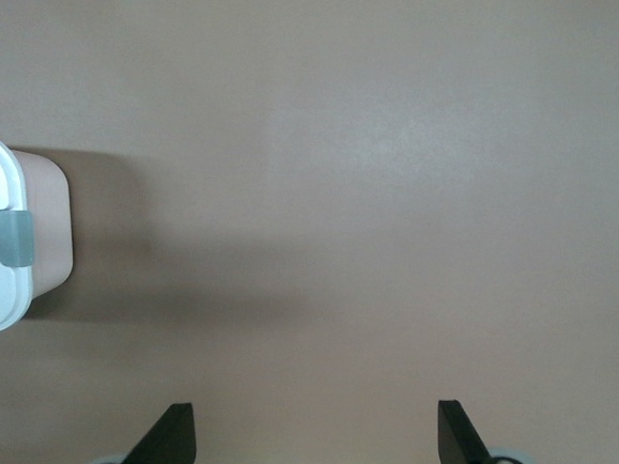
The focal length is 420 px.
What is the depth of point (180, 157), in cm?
60.0
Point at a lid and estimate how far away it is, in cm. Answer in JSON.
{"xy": [15, 216], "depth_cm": 44.7}
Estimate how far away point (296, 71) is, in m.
0.584
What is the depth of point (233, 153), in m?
0.602
